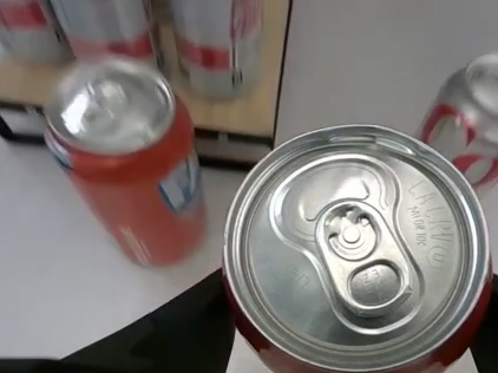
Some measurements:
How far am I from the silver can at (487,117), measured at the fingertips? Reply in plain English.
The gap between the jaw tips and the silver can at (487,117) is about 15.0 centimeters.
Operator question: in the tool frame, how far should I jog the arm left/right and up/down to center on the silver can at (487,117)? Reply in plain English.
To line the gripper up with the silver can at (487,117) in its own frame, it should move 8.9 centimeters to the right and 3.6 centimeters up.
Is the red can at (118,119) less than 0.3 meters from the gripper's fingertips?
yep
